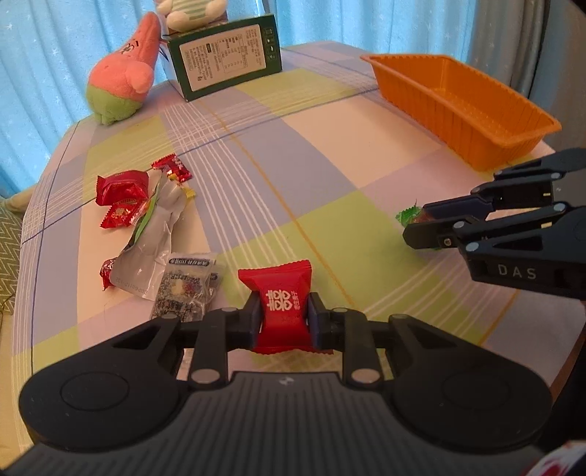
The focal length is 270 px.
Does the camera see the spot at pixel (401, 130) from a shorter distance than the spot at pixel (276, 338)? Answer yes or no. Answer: No.
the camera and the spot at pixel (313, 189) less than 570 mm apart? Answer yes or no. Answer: Yes.
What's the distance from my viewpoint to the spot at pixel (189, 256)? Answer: Roughly 200 mm.
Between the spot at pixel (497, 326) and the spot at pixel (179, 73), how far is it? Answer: My estimate is 549 mm.
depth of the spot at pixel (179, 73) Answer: The camera is 396 mm from the spot at pixel (179, 73).
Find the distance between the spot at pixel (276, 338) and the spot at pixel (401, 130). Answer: Somewhere around 308 mm.
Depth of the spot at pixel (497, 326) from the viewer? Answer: The camera is 153 mm from the spot at pixel (497, 326).
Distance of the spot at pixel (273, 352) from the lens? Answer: About 140 mm.
